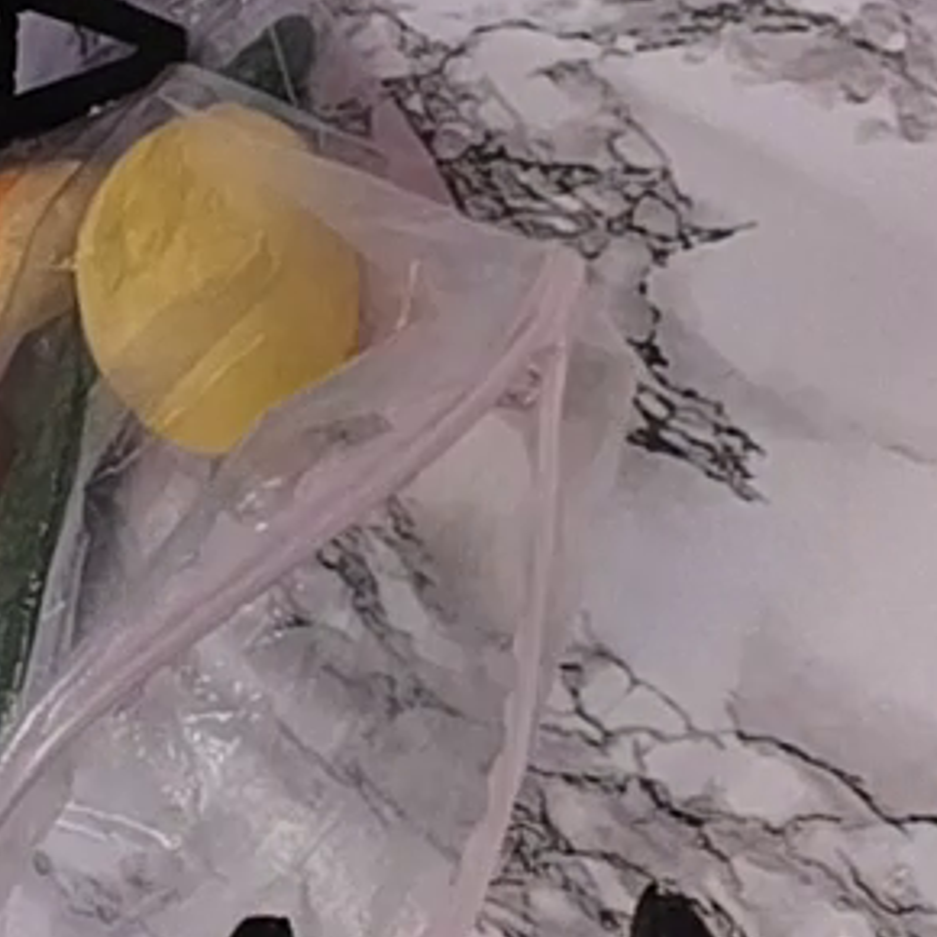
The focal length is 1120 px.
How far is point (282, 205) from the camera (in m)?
0.24
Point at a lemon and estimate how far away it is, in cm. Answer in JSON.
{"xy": [221, 295], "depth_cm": 23.5}
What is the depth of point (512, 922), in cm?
21.4
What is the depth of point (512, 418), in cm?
24.4
